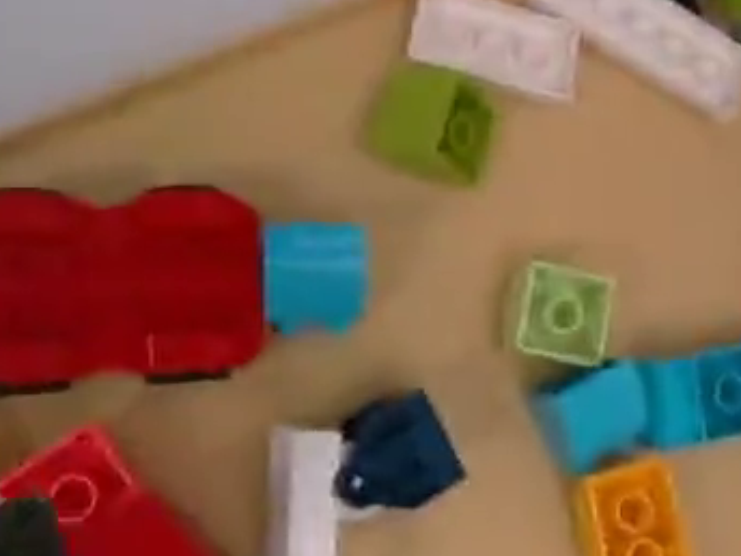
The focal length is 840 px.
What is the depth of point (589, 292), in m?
0.303
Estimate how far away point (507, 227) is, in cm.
32.0
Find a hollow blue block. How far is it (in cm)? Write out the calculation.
Location: (313, 259)
Opposite edges: (263, 278), (367, 278)
Size in the image = 367 − 263 = 104 px
True size ≈ 3.2 cm
Distance = focal length × true size / size in the image = 840 × 3.2 / 104 = 25.8 cm
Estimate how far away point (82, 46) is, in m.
0.293
